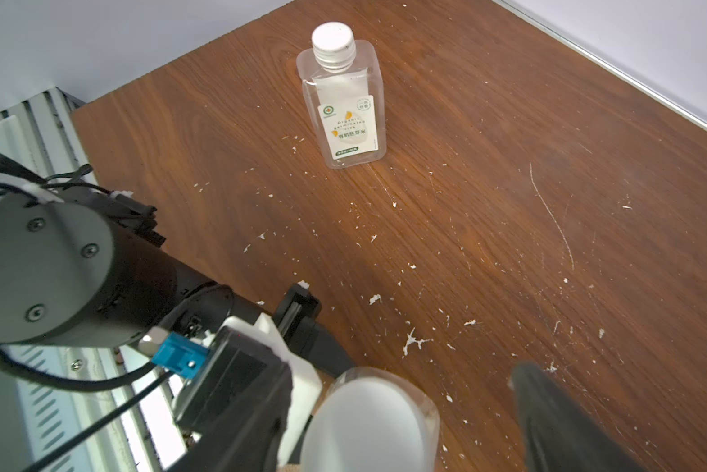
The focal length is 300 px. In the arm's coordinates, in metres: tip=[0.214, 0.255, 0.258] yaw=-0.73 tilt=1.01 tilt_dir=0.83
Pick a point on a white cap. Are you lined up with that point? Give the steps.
White cap: pixel (333, 43)
Spot straight below the gripper: (390, 380)
Error right in the image ≈ -0.055 m
Error up in the image ≈ 0.264 m
Image right, in the arm's axes = (cos(yaw), sin(yaw)) = (cos(-0.73), sin(-0.73)) = (0.745, -0.667)
Image up, in the arm's axes = (-sin(yaw), cos(yaw)) = (0.667, 0.745)
Move = error right × image right + error up × image up = -0.055 × (0.745, -0.667) + 0.264 × (0.667, 0.745) = (0.135, 0.233) m
Goal = tip + move = (0.214, 0.255) + (0.135, 0.233) = (0.349, 0.488) m
Distance to move = √(0.135² + 0.233²) = 0.269 m
Lined up (within 0.02 m)? 0.269 ≥ 0.02, so no
